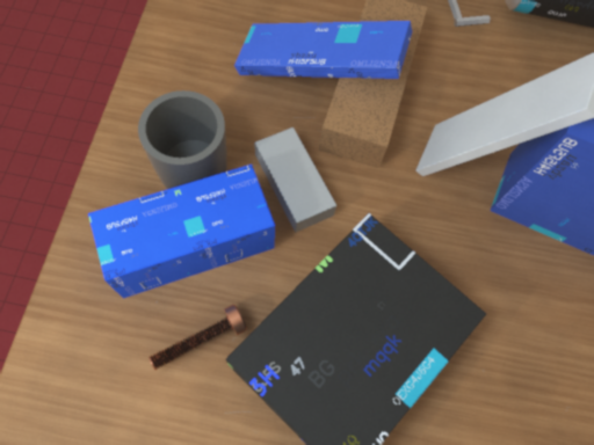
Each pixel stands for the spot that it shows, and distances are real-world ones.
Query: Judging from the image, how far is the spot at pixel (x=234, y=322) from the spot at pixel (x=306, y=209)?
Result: 0.089 m
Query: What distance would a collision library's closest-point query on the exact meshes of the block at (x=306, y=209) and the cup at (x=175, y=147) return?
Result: 0.020 m
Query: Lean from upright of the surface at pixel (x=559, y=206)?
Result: 0 degrees
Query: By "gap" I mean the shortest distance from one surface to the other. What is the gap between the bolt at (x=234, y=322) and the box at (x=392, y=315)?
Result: 0.007 m
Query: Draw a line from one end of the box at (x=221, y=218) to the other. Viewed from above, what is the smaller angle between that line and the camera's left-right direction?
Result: 20 degrees
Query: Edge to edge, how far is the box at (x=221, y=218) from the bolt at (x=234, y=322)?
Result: 0.030 m
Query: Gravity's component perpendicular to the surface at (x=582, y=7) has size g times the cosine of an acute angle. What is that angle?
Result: 86 degrees
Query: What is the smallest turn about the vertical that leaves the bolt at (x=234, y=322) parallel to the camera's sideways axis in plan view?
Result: 29 degrees
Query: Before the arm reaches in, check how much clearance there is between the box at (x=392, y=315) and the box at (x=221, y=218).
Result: 0.034 m
